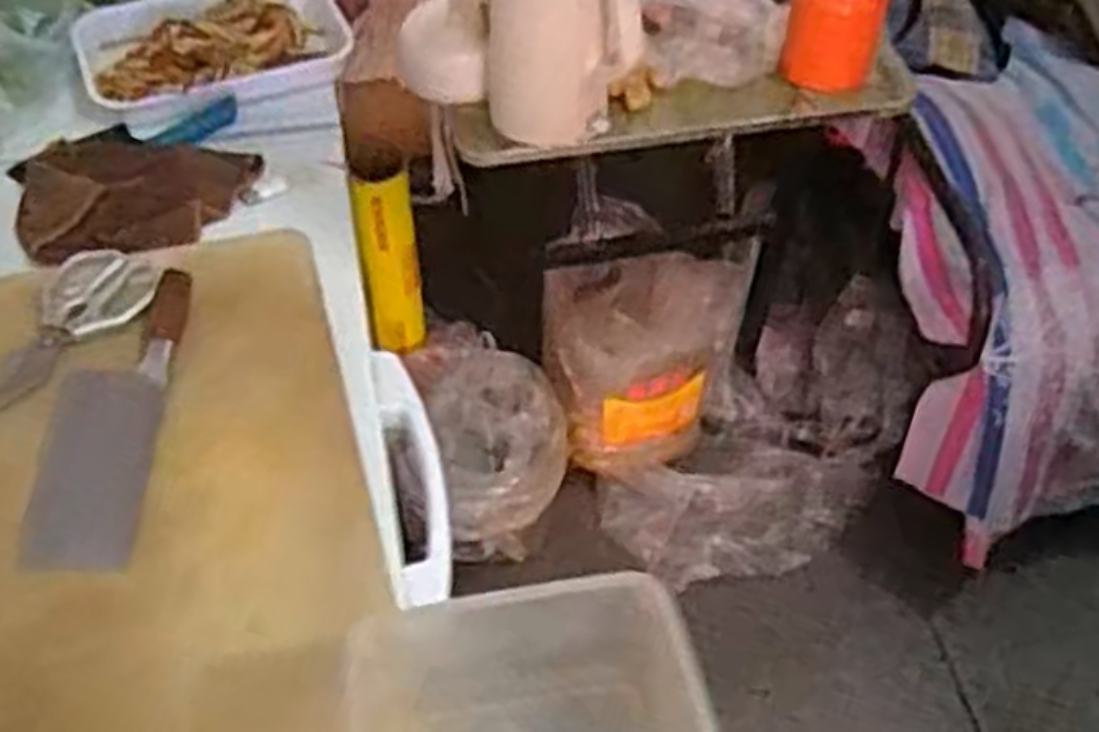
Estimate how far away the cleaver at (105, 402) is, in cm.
103.8
